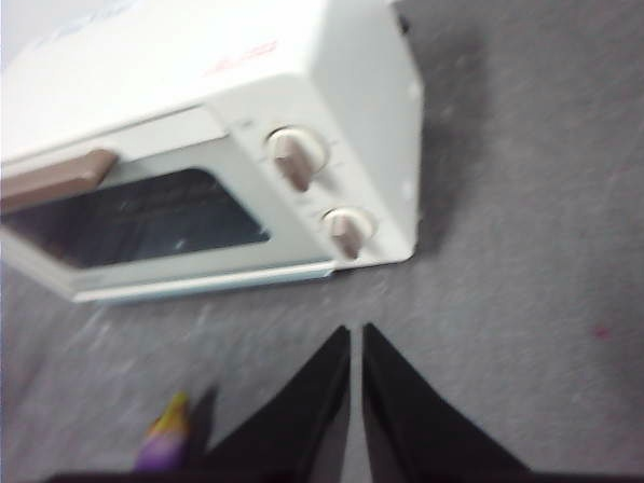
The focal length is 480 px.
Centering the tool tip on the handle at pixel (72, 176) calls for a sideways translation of 0.169 metres left.
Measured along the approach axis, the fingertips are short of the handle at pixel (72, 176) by 0.180 metres.
